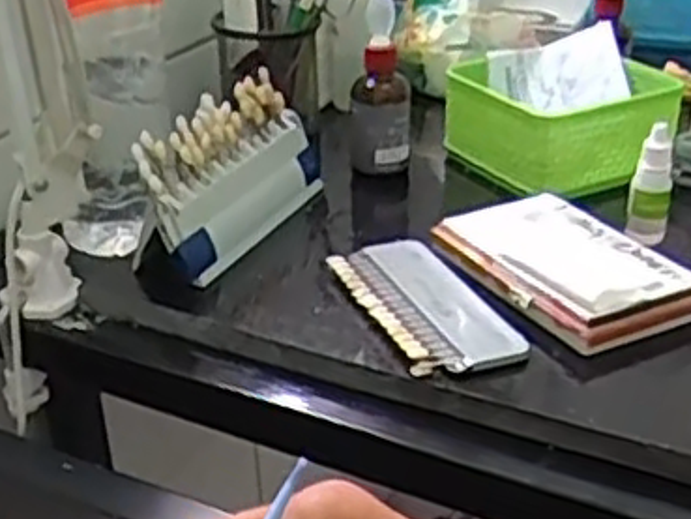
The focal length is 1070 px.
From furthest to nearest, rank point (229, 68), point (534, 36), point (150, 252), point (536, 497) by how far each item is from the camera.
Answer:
point (534, 36) → point (229, 68) → point (150, 252) → point (536, 497)

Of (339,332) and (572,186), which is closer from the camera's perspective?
(339,332)

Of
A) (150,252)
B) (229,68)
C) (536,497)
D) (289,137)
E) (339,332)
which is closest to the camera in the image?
(536,497)

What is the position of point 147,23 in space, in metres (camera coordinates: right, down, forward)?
(-0.129, -0.151, 0.713)

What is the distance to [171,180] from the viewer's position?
66.0 centimetres

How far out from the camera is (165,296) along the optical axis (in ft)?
2.21

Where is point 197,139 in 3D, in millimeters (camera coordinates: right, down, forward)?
(-93, -74, 685)

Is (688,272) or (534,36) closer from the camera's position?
(688,272)

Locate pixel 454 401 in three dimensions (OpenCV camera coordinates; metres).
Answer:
(0.058, 0.076, 0.567)

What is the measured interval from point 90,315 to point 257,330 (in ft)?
0.40

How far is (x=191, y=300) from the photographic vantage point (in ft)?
2.18

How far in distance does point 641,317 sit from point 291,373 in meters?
0.20

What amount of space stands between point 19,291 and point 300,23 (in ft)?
1.15

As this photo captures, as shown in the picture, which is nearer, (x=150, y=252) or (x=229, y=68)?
(x=150, y=252)

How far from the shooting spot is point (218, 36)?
90.7 cm

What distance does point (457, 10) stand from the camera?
3.204 ft

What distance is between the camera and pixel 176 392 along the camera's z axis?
0.62 meters

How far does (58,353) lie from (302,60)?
1.209 ft

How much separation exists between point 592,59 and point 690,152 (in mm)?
110

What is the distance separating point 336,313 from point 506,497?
161 mm

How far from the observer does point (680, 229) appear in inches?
35.13

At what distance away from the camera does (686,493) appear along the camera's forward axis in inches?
20.39

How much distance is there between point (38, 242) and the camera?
66.8 centimetres
